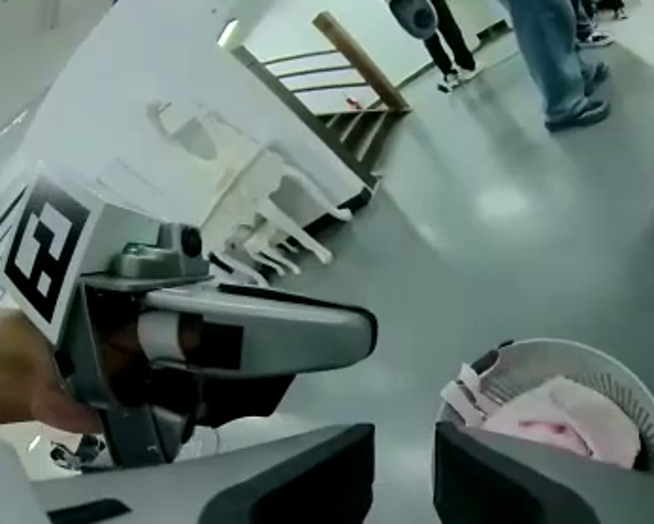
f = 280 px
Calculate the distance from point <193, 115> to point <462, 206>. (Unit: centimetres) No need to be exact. 182 centimetres.
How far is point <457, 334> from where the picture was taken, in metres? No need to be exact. 0.78 metres.
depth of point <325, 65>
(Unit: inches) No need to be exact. 114 inches.
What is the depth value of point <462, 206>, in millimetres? 1122 millimetres.
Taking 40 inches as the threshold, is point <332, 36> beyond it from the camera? Yep.
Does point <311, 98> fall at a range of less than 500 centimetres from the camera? Yep.
